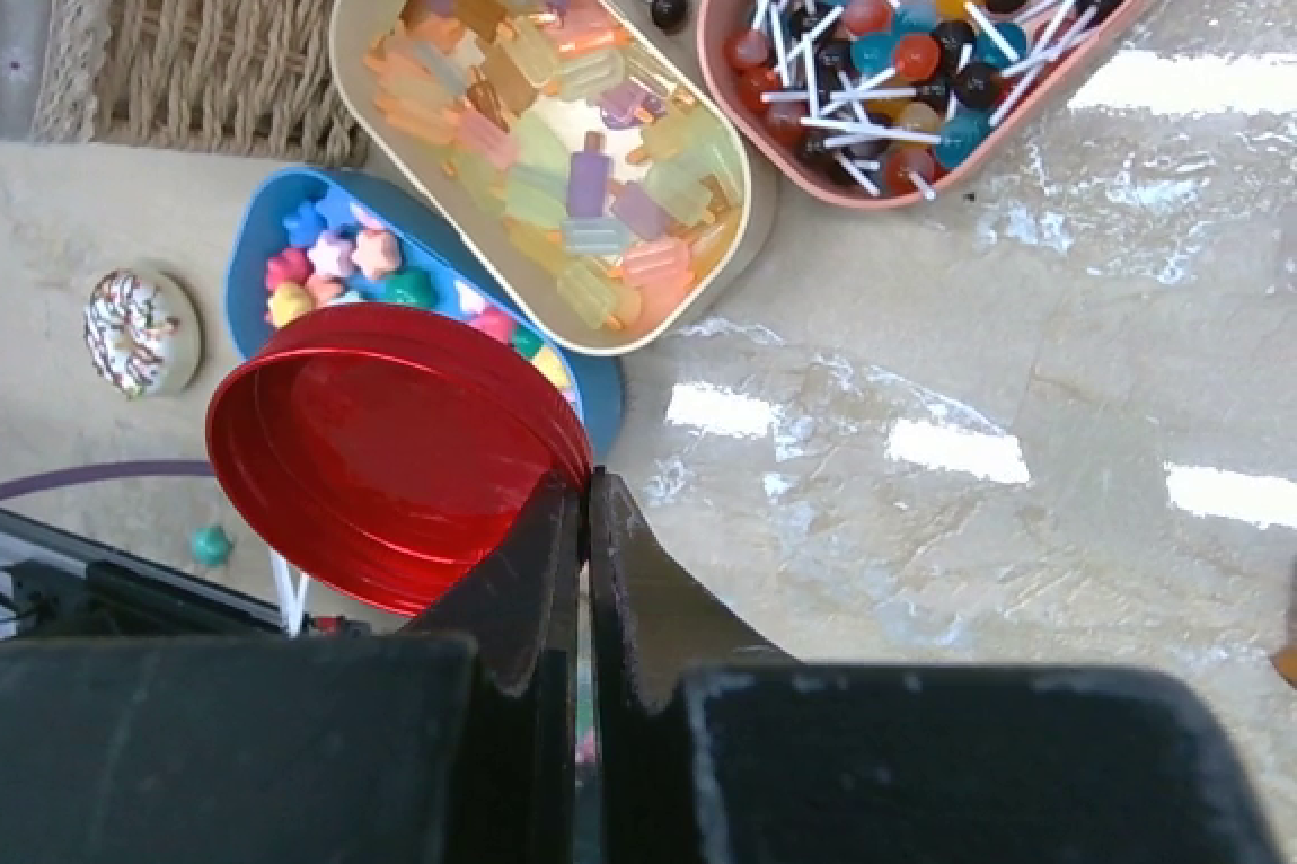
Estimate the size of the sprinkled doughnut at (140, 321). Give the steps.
Physical size ≈ 6.6 cm
Edge pixels: (142, 269), (142, 395)
Size in the image = 395 - 269 = 126 px
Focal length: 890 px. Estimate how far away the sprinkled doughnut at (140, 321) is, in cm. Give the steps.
Depth = focal length · physical size / size in the image = 890 · 6.6 / 126 = 46.6 cm
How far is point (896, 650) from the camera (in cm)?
33.1
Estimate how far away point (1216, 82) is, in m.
0.257
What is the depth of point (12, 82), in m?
0.260
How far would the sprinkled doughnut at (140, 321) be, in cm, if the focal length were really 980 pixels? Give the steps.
Depth = focal length · physical size / size in the image = 980 · 6.6 / 126 = 51.3 cm
